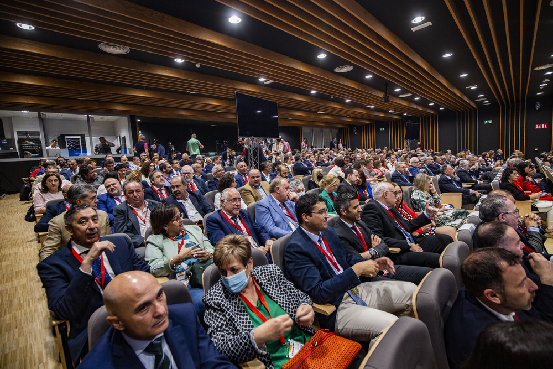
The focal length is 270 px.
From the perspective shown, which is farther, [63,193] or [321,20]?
[321,20]

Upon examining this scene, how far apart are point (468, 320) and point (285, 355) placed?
0.85 m

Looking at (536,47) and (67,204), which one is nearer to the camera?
(67,204)

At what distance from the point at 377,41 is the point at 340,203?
4191mm

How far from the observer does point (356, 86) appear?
8.65 meters

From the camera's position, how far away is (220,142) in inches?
685

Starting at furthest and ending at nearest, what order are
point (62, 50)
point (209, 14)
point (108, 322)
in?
point (62, 50) > point (209, 14) > point (108, 322)

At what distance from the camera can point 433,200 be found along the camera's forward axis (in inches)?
150

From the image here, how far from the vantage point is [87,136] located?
10125 mm

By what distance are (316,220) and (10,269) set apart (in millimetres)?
3876

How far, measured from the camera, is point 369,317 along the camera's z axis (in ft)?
5.09

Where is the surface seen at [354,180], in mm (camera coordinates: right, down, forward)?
(1215, -61, 4207)

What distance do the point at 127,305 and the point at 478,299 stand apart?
145 cm

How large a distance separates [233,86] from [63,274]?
6893 millimetres

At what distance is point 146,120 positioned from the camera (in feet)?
44.5

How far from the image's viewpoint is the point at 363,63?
6.27 meters

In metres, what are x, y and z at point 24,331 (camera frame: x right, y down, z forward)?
(-2.10, 1.22, 2.24)

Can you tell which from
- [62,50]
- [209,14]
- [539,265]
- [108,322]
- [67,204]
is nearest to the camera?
[108,322]

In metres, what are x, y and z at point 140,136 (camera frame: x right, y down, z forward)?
(-4.87, -1.71, 9.65)

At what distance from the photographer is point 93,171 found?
4160 millimetres

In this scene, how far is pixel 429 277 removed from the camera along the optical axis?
4.49ft

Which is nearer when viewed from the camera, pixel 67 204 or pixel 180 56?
pixel 67 204

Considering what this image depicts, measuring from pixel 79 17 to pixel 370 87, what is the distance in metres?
8.33
